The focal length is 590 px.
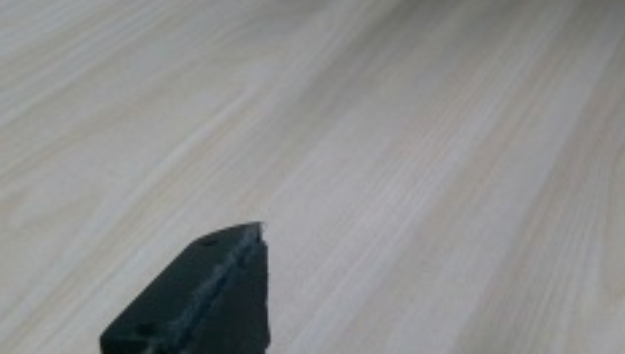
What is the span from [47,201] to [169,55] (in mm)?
84

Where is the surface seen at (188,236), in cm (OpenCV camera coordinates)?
(-4.0, 2.0, 20.3)

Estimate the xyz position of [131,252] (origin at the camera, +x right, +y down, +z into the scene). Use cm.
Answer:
(-5.7, 2.5, 20.0)

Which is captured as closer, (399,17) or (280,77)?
(280,77)

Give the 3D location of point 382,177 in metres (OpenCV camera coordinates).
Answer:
(0.026, 0.000, 0.216)

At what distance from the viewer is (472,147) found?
0.733 ft

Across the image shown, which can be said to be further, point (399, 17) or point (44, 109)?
point (399, 17)

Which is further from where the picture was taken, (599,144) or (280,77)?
(280,77)

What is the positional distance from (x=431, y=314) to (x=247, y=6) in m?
0.180

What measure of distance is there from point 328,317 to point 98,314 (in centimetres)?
6.9

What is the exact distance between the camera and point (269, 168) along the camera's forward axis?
8.73 inches

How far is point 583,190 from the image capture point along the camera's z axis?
0.206 meters

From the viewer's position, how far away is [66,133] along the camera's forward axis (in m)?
0.238

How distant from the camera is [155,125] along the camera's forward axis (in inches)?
9.43

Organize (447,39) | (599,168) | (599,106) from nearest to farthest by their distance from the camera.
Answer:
1. (599,168)
2. (599,106)
3. (447,39)

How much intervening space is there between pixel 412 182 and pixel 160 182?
89mm

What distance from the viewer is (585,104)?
0.777 ft

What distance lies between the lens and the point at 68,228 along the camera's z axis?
0.208 m

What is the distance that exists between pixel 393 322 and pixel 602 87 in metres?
0.148

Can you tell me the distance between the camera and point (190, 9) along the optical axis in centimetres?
29.1

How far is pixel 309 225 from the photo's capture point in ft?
0.666

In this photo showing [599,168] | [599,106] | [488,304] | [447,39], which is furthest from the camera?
[447,39]

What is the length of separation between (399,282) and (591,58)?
152mm
